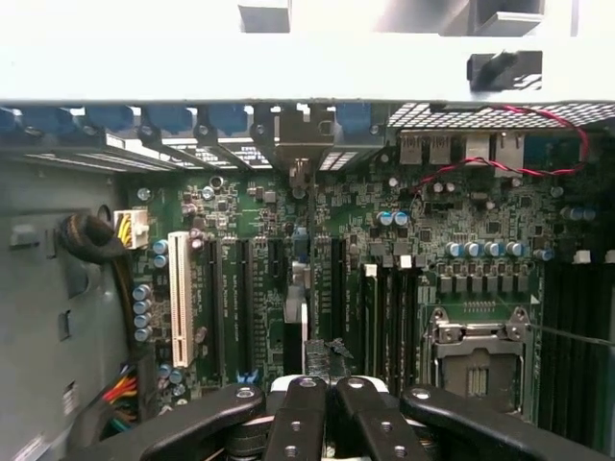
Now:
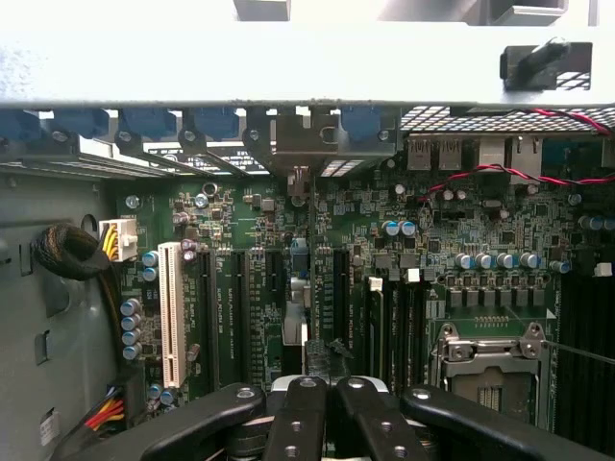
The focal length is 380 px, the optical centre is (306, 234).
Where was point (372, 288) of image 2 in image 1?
[367, 274]
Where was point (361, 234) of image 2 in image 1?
[357, 224]
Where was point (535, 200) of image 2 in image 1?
[520, 192]
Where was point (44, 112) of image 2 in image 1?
[76, 109]
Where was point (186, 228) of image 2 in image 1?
[194, 218]
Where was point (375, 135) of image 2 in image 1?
[366, 130]
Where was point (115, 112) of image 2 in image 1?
[138, 110]
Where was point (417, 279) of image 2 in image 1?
[409, 266]
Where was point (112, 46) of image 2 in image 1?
[146, 54]
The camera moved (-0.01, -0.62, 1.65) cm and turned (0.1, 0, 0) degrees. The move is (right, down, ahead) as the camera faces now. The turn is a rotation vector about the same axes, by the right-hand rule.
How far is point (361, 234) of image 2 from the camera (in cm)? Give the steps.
Match in image 1: (357, 224)
Lens distortion: small
Without the rotation = (357, 224) rotated by (-0.1, 0, 0) degrees = (357, 225)
Disparity in y = 225 − 234 = -9 px, too small to triangulate
Depth by eye ≈ 23.2 cm
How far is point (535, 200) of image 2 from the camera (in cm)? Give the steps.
Match in image 1: (520, 192)
Lens distortion: small
Without the rotation = (520, 192) rotated by (-0.1, 0, 0) degrees = (520, 193)
Disparity in x = 520 − 535 = -15 px
Pixels from centre = 520 − 306 = 214 px
Depth = (focal length × move right − pixels from centre × move ahead) ÷ disparity = (380 × (-0.01) − 214 × 1.65) ÷ (-15) = (-3.8 − 353.1) ÷ (-15) = -356.9 ÷ (-15) = 23.8 cm
